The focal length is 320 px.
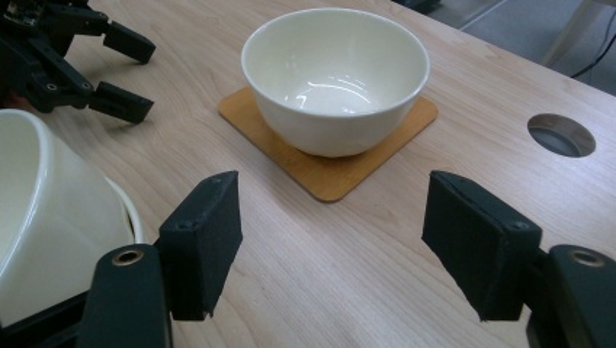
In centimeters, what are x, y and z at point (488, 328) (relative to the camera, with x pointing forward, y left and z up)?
(17.0, -9.8, -8.4)

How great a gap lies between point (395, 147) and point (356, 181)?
0.153ft

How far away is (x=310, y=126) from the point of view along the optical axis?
0.182m

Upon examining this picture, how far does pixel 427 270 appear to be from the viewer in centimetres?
18.8

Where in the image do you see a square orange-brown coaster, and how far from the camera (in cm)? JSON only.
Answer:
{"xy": [342, 177], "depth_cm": 22.5}

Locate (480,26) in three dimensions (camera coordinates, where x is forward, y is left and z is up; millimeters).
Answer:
(1594, -880, 749)

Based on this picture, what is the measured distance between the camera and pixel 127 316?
50 millimetres

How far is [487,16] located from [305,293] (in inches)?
77.76

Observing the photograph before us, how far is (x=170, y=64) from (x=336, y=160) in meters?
0.203

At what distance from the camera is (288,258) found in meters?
0.193

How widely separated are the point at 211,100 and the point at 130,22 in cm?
18.5

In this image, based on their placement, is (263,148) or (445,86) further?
(445,86)

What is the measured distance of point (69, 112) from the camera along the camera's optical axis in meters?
0.274

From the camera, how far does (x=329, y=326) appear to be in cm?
17.0

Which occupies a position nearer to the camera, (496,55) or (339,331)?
(339,331)

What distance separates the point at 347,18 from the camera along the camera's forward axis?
0.240 meters

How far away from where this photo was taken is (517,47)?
4.858ft

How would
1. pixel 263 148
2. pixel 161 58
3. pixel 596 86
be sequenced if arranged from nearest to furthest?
pixel 263 148, pixel 161 58, pixel 596 86
